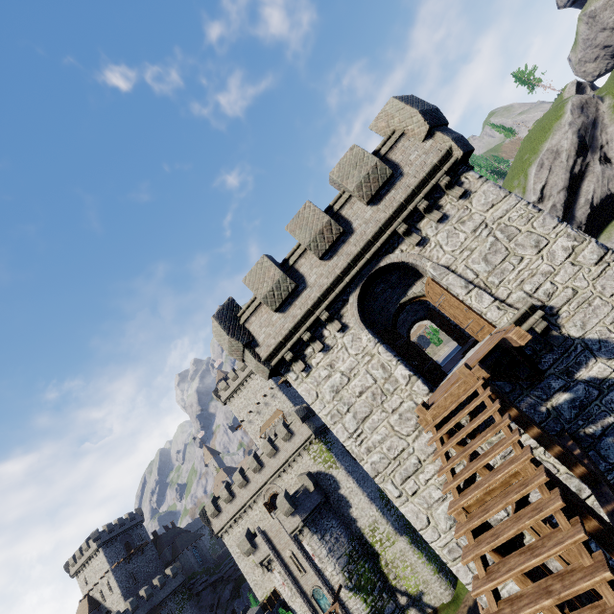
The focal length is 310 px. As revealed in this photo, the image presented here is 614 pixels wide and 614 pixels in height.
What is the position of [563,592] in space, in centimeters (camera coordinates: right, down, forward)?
(290, 323, 347)

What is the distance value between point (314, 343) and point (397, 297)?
3590mm

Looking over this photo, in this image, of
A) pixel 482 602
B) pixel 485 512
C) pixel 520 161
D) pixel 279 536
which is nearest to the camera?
pixel 485 512

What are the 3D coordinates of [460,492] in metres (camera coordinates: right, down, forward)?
(2.80, 3.38, 5.58)

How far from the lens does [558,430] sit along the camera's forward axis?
27.5 ft

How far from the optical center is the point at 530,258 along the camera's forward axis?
9.20 meters

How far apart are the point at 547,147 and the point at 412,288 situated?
6375cm

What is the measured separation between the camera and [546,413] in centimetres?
852

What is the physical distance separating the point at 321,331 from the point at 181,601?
7789 cm

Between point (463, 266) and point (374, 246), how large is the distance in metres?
2.92

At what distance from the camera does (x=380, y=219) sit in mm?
10602

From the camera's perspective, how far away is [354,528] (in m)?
34.8

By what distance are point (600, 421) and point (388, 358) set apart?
560 cm

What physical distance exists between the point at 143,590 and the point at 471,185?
80.2 meters

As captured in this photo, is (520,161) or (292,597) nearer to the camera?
(292,597)

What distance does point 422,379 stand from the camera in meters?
9.99

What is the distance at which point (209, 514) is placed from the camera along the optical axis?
134ft

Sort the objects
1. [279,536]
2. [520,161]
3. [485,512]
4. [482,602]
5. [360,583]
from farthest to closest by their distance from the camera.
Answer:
[520,161] → [279,536] → [360,583] → [482,602] → [485,512]

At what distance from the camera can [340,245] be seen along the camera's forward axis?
11.0 metres

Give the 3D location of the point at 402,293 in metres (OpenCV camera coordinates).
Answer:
(3.58, -0.52, 11.51)

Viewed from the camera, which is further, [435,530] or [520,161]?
[520,161]

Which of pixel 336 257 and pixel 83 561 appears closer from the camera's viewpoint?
pixel 336 257

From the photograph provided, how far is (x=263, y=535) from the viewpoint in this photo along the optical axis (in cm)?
3472
